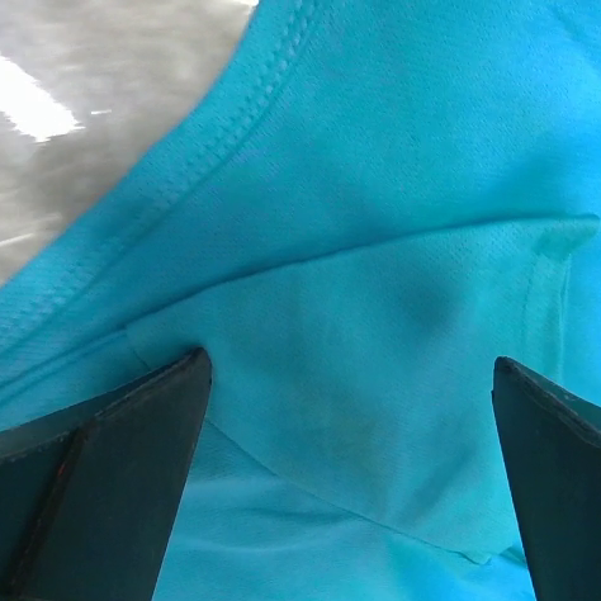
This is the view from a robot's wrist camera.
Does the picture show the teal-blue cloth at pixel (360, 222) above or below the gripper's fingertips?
above
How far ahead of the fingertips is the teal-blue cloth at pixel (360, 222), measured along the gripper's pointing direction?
3.4 cm
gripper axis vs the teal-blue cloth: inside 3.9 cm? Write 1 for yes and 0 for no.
1
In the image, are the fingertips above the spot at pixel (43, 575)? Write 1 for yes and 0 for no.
1
